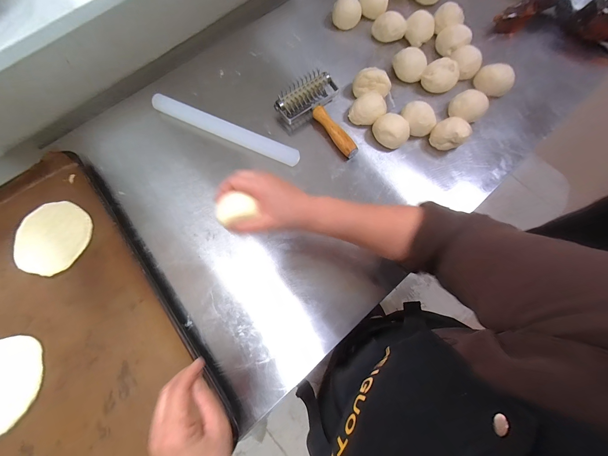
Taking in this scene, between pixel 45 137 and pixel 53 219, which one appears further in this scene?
pixel 45 137

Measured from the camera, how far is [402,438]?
8.26 inches

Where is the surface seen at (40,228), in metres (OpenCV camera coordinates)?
(-0.459, 0.001, 0.464)

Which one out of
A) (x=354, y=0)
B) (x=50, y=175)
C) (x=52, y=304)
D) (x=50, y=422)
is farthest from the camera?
(x=354, y=0)

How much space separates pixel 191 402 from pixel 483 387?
10.74 inches

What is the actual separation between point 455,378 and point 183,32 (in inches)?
34.38

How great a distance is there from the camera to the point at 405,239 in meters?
0.34

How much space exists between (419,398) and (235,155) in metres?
0.48

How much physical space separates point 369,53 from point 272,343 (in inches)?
24.60

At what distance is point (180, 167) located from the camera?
0.53 m

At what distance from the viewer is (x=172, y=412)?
269 mm

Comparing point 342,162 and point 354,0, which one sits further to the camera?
point 354,0

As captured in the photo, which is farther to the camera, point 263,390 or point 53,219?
point 53,219

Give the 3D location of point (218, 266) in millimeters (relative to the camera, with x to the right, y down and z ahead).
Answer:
(-148, 66, 461)

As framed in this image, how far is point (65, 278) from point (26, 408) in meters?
0.20

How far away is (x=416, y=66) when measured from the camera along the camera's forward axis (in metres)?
0.54

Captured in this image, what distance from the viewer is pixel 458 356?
0.21 meters

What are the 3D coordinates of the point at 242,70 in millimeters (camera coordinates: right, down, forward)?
(-134, -346, 584)

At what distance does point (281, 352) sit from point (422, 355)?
0.25 metres

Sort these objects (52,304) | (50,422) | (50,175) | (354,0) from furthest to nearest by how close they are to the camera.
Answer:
1. (354,0)
2. (50,175)
3. (52,304)
4. (50,422)

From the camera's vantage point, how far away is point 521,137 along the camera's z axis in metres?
0.54

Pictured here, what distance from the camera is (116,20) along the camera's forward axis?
58.0 centimetres

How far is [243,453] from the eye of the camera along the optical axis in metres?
1.16
